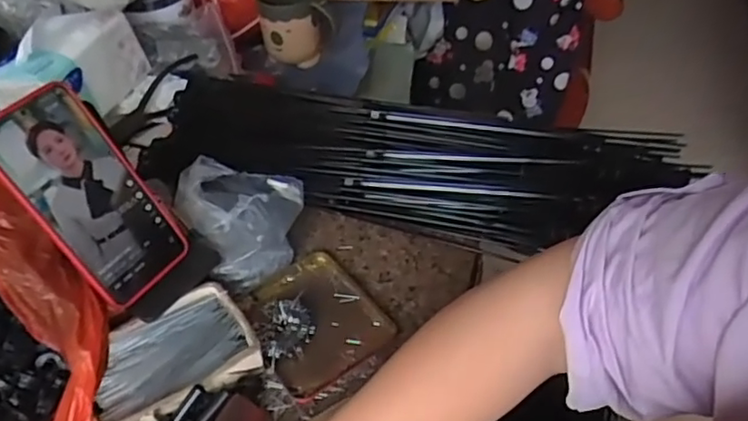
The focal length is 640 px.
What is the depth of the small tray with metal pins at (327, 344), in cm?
54.1
